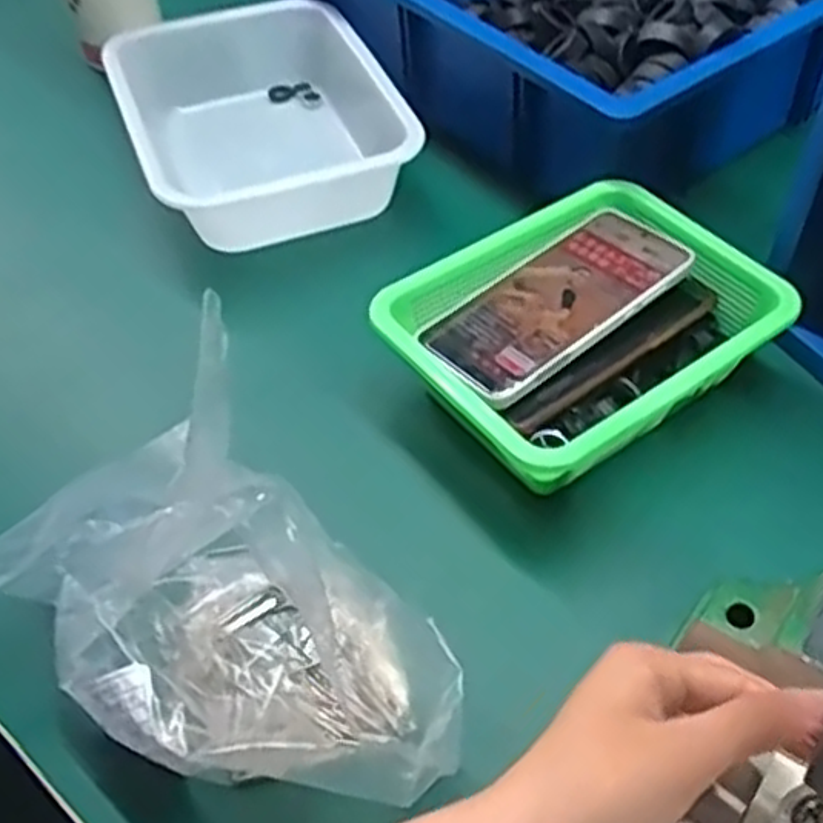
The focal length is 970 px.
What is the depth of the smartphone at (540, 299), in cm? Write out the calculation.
Opposite edges: (455, 375), (657, 232)
Real size across the view ≈ 14.5 cm
Apparent size = √((657 − 455)² + (375 − 232)²) = 247 px
Depth = focal length × real size ÷ apparent size = 970 × 14.5 ÷ 247 = 56.9 cm
